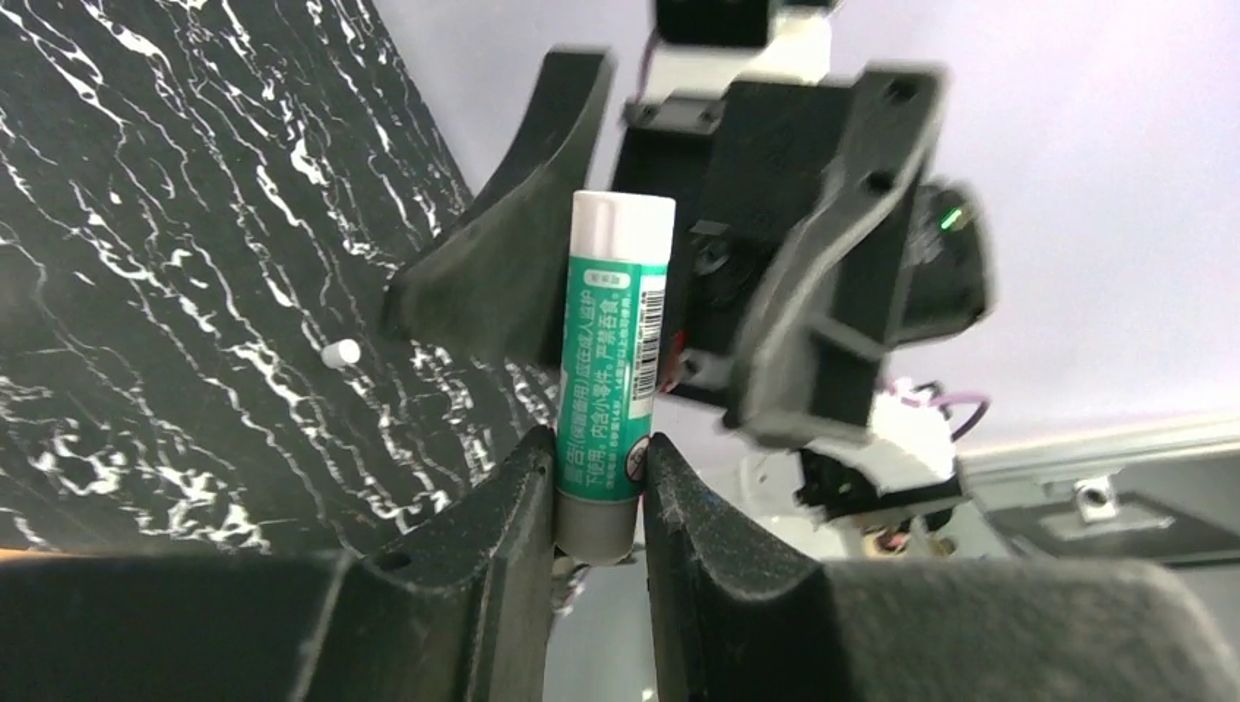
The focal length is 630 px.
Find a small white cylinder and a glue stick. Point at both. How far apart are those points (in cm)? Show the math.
Small white cylinder: pixel (342, 354), depth ~ 51.9 cm
Glue stick: pixel (622, 223), depth ~ 11.0 cm
Difference in the image plane ~ 22.2 cm
Depth difference = 51.9 - 11.0 = 40.9 cm
Distance = sqrt(difference in the image plane**2 + depth difference**2) = sqrt(22.2**2 + 40.9**2) = 46.5 cm
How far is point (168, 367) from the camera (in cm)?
39.9
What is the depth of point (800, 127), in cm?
18.4
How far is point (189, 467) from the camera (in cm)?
39.7
